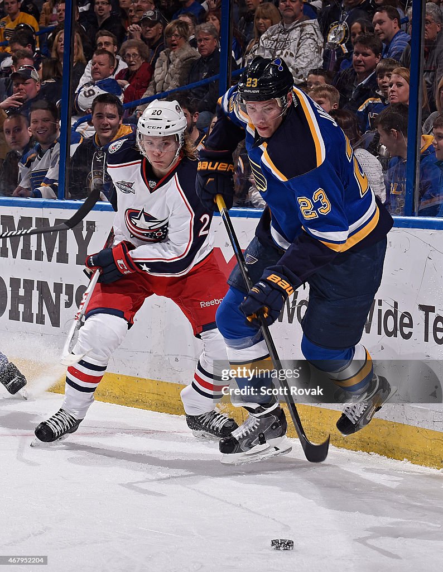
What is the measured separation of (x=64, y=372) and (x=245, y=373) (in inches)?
119

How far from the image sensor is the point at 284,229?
19.3 feet

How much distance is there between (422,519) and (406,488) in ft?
2.17

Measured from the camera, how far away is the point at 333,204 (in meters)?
5.30

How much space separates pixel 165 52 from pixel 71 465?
3065 millimetres

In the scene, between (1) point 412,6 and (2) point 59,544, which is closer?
(2) point 59,544

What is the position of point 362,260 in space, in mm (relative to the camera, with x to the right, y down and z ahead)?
(492, -88, 5867)

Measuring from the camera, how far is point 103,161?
926 cm

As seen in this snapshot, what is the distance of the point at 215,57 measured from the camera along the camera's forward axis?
8.31 meters

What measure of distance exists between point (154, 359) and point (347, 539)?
3.56m

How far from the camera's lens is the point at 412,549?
15.4 feet

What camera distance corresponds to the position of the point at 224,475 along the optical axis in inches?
244

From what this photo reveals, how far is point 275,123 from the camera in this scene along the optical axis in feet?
17.8

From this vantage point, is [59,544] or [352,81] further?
[352,81]

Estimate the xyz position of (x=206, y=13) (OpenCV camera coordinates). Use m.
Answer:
(-0.08, -1.37, 8.46)

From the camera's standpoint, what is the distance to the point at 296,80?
25.7 feet

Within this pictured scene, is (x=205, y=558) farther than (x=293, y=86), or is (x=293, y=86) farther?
(x=293, y=86)

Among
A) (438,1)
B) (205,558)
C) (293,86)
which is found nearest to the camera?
(205,558)

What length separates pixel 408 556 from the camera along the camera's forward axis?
4.59 m

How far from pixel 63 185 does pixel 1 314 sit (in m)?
0.86

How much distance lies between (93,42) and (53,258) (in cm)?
124

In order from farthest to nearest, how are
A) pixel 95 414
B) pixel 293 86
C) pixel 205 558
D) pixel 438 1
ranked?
pixel 95 414, pixel 438 1, pixel 293 86, pixel 205 558

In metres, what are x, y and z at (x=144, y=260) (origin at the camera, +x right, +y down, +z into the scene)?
(-0.31, -0.11, 6.87)
